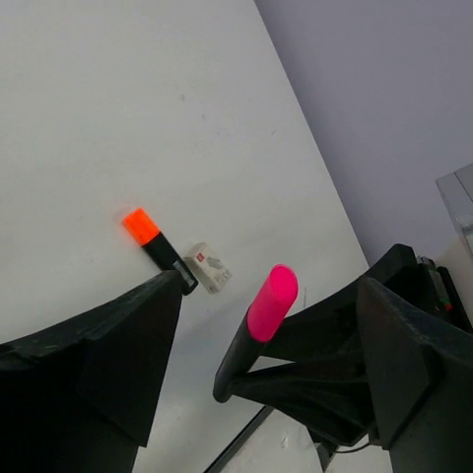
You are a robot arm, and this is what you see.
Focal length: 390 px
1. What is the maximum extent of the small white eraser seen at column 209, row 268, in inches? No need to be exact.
2 in
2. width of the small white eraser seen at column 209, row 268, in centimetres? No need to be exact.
3 cm
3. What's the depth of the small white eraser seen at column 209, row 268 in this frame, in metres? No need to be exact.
0.45 m
